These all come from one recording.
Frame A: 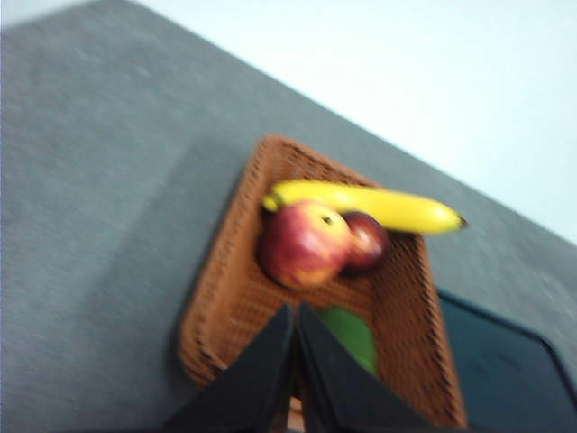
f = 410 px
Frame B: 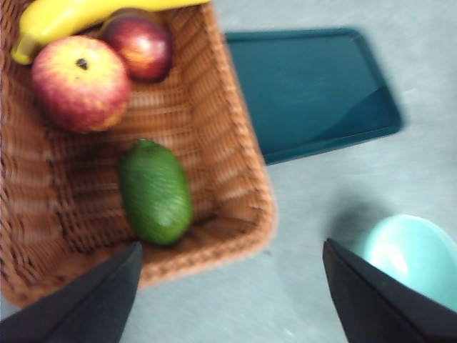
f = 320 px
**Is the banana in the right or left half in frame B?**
left

